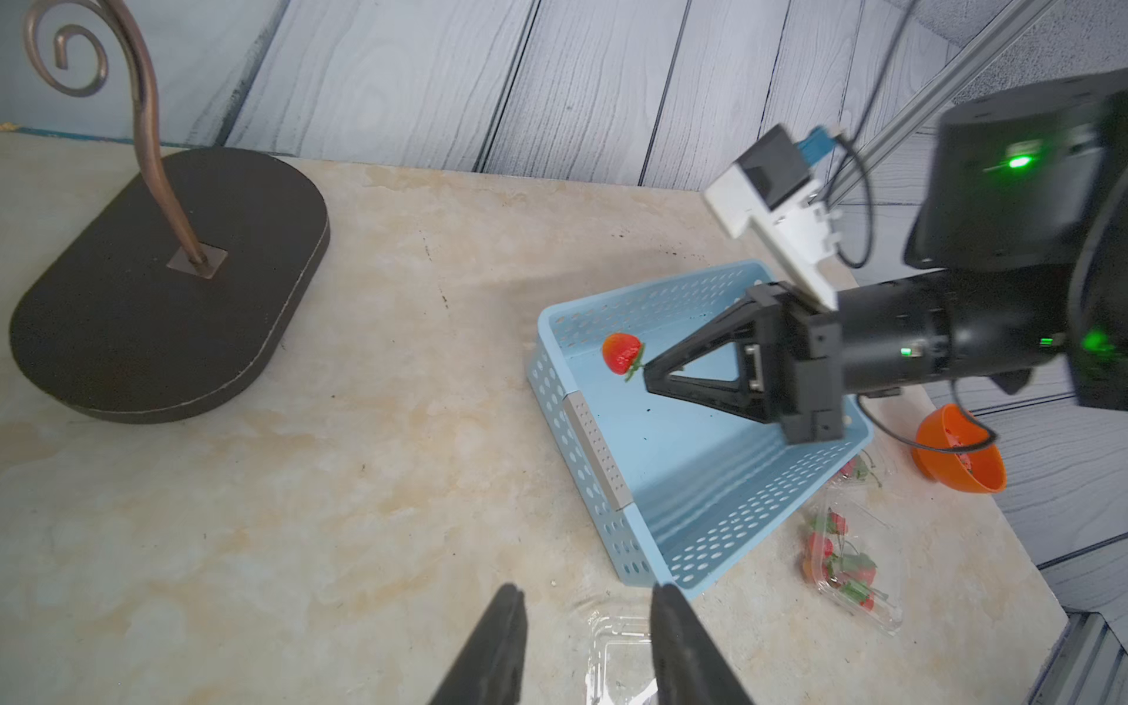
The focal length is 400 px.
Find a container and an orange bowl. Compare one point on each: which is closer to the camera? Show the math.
Container: at (855, 559), depth ≈ 39.1 cm
Orange bowl: at (969, 471), depth ≈ 50.9 cm
Comparison: 39.1 < 50.9
Answer: container
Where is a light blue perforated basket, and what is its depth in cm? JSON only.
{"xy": [691, 478], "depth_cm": 37.2}
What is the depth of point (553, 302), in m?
0.400
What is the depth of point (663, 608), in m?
0.083
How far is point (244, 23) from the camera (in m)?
0.286
